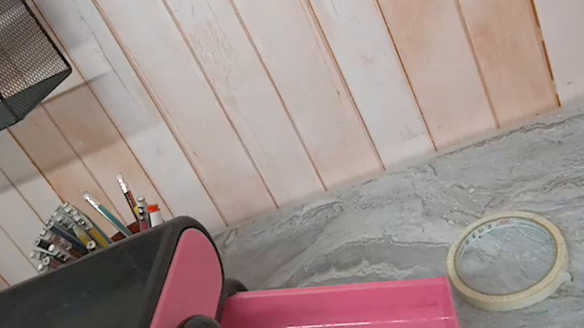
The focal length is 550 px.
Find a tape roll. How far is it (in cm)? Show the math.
Pixel: (488, 300)
Endpoints: (448, 273), (566, 249)
Size in pixels = sqrt((566 - 448)^2 + (273 - 249)^2) = 120 px
Real size: about 9.5 cm
Distance from the camera = focal length * real size / size in pixels = 550 * 9.5 / 120 = 43.5 cm
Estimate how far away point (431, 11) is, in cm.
56.6
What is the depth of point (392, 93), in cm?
61.9
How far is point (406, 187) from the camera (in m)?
0.597
